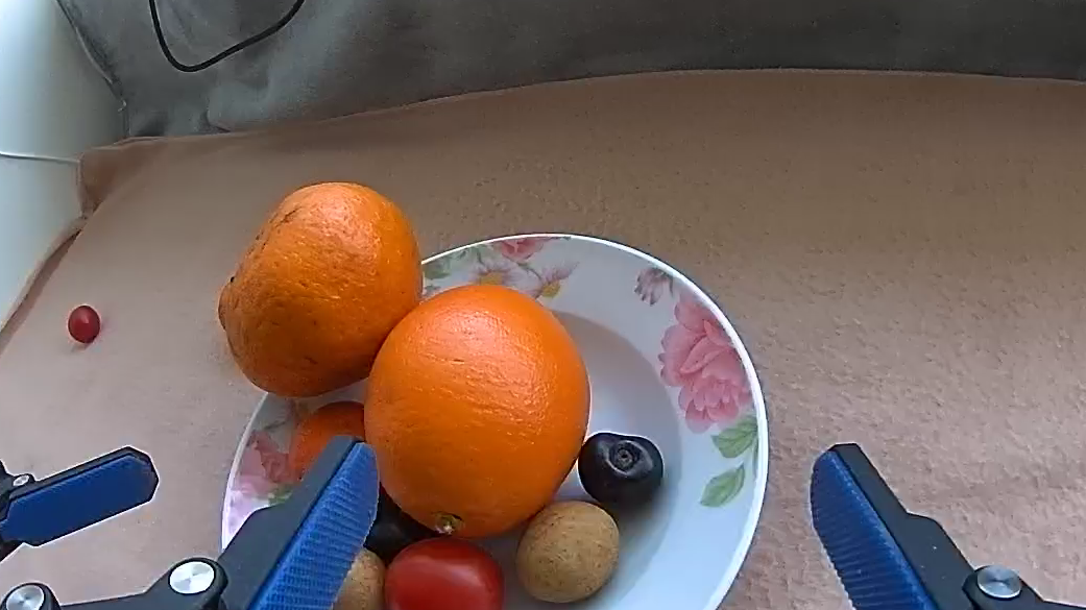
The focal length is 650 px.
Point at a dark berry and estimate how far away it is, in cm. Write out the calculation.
Location: (619, 469)
Endpoints: (615, 511), (625, 435)
Size in the image = √((625 − 615)² + (511 − 435)²) = 77 px
Actual size ≈ 2.2 cm
Depth = focal length × actual size / size in the image = 650 × 2.2 / 77 = 18.6 cm
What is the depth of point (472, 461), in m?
0.15
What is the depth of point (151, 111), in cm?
45.4
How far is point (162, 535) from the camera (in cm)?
21.6
